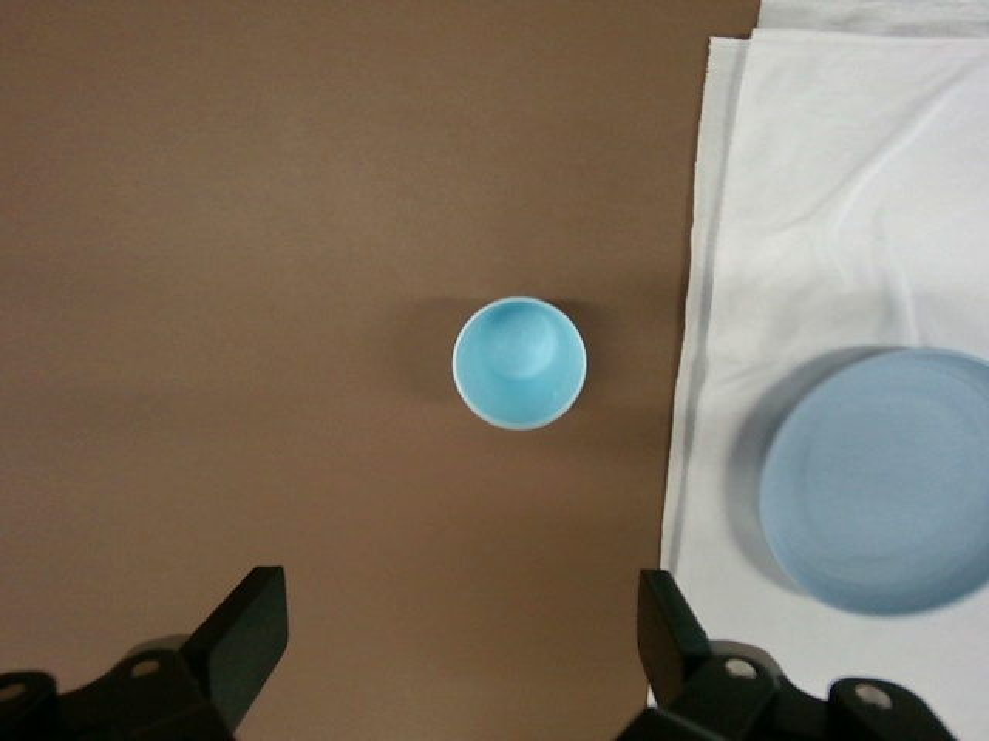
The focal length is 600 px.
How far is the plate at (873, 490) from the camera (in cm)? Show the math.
Physical span ~ 18.9 cm
Edge pixels: (873, 357), (873, 612)
Span in the image = 612 - 357 = 255 px
Depth = focal length * physical span / span in the image = 600 * 18.9 / 255 = 44.5 cm
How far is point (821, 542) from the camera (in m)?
0.436
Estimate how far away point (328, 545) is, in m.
0.459
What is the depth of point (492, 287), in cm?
41.6
